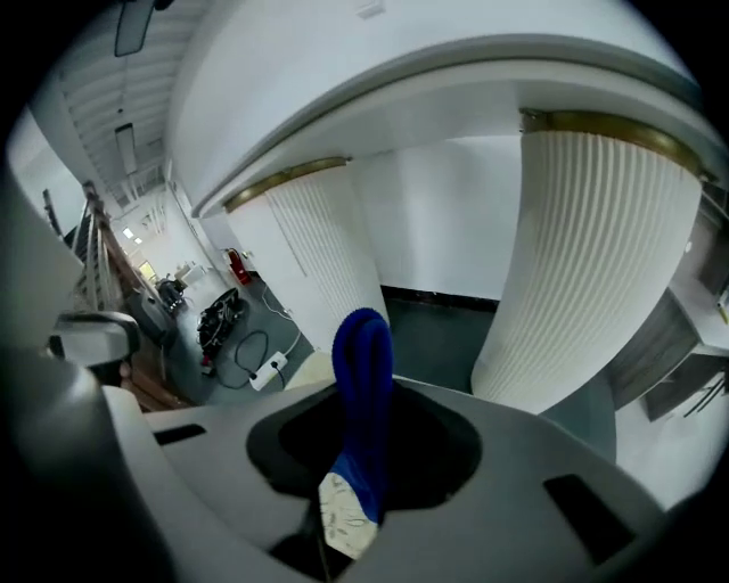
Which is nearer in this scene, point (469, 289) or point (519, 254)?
point (519, 254)

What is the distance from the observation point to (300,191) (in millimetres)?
325

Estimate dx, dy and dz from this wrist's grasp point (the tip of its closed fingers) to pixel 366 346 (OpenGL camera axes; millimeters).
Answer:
(7, 23, 15)

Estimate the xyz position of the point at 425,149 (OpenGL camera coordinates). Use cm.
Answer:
(19.8, 47.3, -45.5)

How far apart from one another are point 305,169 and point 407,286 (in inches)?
28.01

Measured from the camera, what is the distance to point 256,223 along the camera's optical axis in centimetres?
34.1

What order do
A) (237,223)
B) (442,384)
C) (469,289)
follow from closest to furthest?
(237,223) < (442,384) < (469,289)

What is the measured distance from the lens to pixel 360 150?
1.206 ft

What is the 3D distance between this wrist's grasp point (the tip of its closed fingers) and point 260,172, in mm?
311

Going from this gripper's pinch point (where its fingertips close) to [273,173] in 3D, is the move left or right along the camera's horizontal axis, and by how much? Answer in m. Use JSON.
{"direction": "left", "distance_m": 0.170}

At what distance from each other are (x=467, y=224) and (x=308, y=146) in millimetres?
584

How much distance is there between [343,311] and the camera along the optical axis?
53.5 cm

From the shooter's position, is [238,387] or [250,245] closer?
[250,245]

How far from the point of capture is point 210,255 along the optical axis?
2.51 m

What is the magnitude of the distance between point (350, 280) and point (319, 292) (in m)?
0.10

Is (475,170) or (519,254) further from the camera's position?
(475,170)

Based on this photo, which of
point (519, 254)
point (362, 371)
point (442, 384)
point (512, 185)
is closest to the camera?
point (362, 371)

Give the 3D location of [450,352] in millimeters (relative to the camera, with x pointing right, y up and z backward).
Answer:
(352, -251, -649)

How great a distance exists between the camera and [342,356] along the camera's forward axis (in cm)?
9.0

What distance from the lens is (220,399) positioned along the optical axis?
0.69 m

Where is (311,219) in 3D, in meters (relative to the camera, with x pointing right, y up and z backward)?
(-0.125, 0.168, -0.367)

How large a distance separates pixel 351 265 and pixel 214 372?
1159mm

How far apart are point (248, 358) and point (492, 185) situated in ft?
4.66

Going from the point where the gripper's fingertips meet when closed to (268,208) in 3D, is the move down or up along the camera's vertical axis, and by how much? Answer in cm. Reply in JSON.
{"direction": "up", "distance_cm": 23.3}

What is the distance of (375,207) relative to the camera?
685mm

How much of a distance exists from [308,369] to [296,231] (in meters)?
0.29

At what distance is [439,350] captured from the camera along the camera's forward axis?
67.2cm
